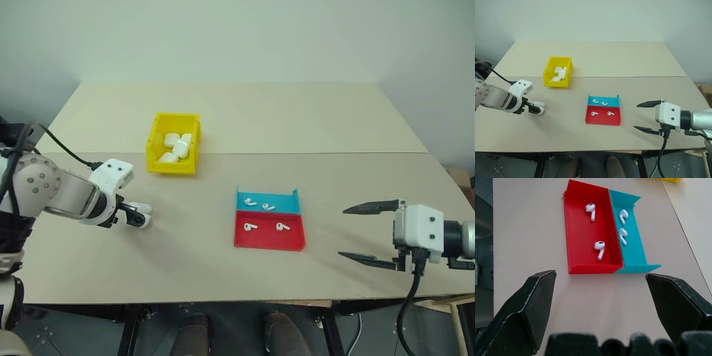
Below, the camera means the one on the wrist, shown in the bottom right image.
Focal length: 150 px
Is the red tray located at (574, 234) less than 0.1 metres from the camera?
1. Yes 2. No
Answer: 2
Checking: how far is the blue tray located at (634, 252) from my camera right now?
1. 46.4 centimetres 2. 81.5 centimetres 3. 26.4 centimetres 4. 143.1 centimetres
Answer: 3
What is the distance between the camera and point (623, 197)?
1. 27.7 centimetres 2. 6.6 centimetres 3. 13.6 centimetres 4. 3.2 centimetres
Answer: 1
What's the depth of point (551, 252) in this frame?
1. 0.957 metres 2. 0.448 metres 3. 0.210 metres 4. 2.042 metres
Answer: 3
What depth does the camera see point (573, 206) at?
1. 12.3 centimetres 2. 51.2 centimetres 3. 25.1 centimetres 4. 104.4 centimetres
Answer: 3
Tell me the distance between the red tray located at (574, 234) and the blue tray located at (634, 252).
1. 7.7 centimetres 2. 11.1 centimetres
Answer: 2
